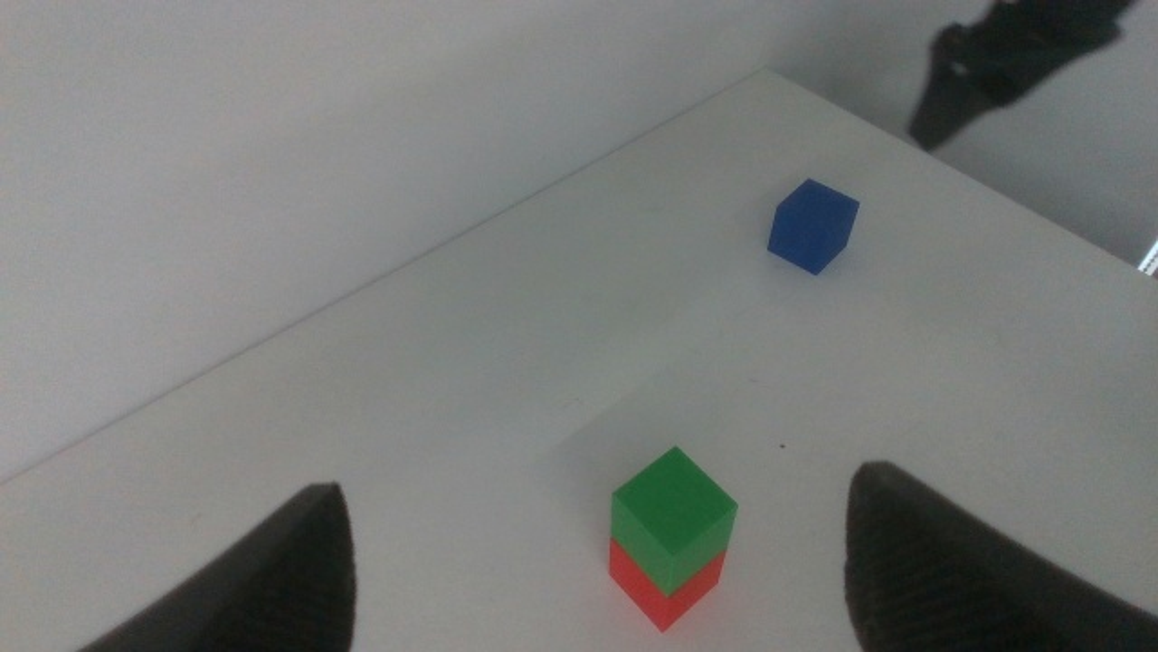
depth of the green cube located at (673, 509)
Tell me briefly.
Answer:
437 millimetres.
Quick one: is the blue cube located at (818, 210) under 100 millimetres wide?
Answer:
Yes
